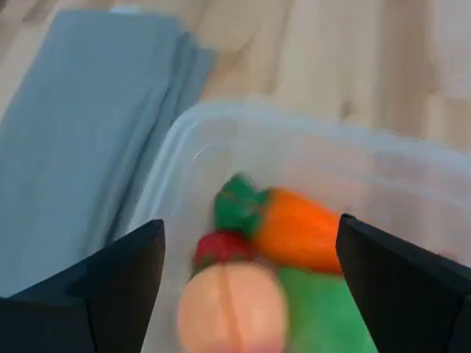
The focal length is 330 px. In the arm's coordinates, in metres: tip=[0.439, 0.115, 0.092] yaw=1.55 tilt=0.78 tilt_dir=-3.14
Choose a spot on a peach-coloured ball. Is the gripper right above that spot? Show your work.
Peach-coloured ball: at (231, 312)
Going straight down, the gripper lands at: (242, 260)
Error right in the image ≈ -0.006 m
Error up in the image ≈ -0.023 m
Image right, in the arm's axes = (cos(yaw), sin(yaw)) = (cos(1.55), sin(1.55)) = (0.021, 1.000)
Image up, in the arm's axes = (-sin(yaw), cos(yaw)) = (-1.000, 0.021)
Move = error right · image right + error up · image up = -0.006 · (0.021, 1.000) + (-0.023) · (-1.000, 0.021) = (0.023, -0.006) m
New position = tip + move = (0.439, 0.115) + (0.023, -0.006) = (0.462, 0.109) m
Distance to move = √(0.023² + (-0.006)²) = 0.024 m
Lined up (within 0.02 m)? 0.024 ≥ 0.02, so no
